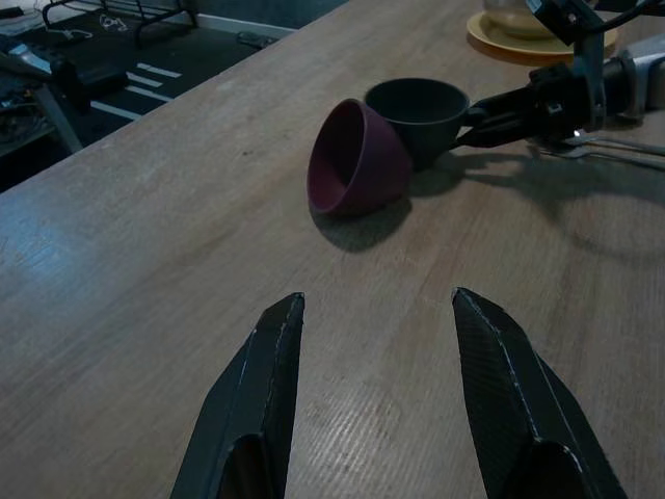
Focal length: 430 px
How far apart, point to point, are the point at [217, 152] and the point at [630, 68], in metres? 0.357m
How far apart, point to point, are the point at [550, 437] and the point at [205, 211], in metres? 0.312m
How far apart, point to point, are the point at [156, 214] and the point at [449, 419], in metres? 0.263m
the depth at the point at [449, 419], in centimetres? 21.4cm
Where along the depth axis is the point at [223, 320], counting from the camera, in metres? 0.262m
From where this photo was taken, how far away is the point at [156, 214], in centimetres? 33.8cm
